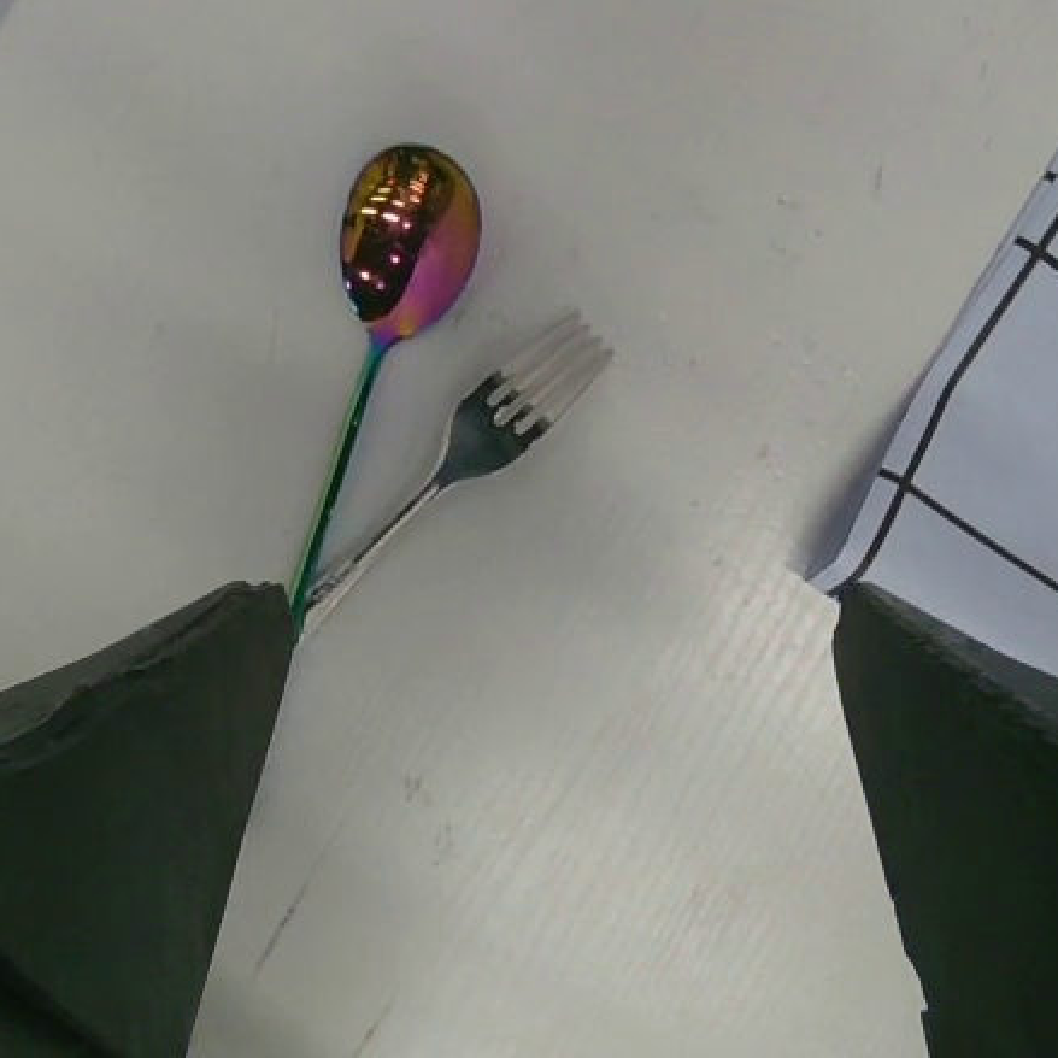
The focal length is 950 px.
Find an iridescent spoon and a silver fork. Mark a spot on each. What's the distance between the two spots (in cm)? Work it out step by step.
Iridescent spoon: pixel (413, 208), depth ≈ 25.1 cm
Silver fork: pixel (509, 413), depth ≈ 27.1 cm
Offset in the image plane ≈ 5.8 cm
Depth offset = 27.1 - 25.1 = 2.0 cm
Straight-line distance = √(offset in the image plane² + depth offset²) = √(5.8² + 2.0²) = 6.1 cm
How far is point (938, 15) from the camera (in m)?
0.273
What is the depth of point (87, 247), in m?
0.278
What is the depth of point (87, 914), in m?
0.089
